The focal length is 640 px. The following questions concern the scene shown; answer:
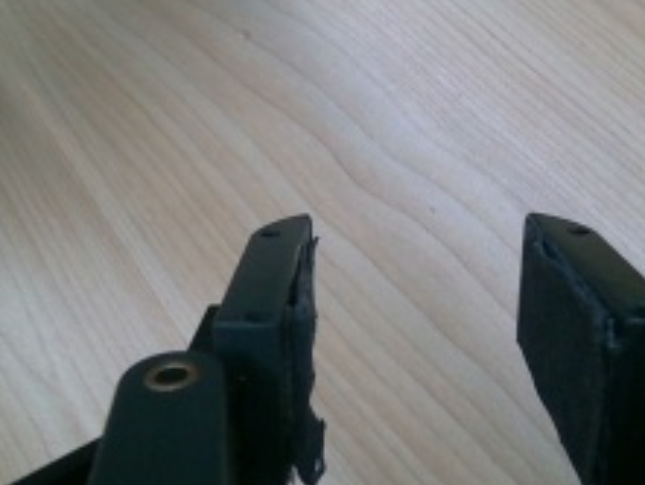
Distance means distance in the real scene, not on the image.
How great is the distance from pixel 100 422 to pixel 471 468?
0.339 ft

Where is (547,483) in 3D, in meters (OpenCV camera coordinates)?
(0.059, 0.064, 0.165)

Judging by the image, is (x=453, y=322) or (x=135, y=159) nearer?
(x=453, y=322)

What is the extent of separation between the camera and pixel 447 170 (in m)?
0.198

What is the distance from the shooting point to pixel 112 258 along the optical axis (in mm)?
200

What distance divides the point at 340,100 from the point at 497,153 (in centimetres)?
5.5

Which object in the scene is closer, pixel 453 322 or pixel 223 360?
pixel 223 360

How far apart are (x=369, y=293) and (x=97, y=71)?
124mm

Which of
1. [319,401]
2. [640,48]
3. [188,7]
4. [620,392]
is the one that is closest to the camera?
[620,392]

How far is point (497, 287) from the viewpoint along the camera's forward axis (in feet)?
0.604

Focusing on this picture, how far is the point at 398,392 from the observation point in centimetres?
17.7

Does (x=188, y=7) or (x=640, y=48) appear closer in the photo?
(x=640, y=48)

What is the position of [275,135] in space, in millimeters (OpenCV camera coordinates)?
(-15, -35, 209)

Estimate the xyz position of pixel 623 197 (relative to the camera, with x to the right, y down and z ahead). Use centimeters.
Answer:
(9.2, -1.4, 18.9)

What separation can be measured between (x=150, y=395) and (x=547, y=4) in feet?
0.664

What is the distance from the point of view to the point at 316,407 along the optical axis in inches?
7.03

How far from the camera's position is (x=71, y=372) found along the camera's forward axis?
189mm

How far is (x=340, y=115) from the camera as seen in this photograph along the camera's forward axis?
0.685 feet

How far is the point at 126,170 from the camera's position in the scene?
8.25 inches

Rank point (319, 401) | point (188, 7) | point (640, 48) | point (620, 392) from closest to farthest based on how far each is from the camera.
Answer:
1. point (620, 392)
2. point (319, 401)
3. point (640, 48)
4. point (188, 7)

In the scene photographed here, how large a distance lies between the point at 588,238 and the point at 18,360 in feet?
0.549

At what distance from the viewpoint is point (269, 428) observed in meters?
0.075

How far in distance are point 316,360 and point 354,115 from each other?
8.1cm
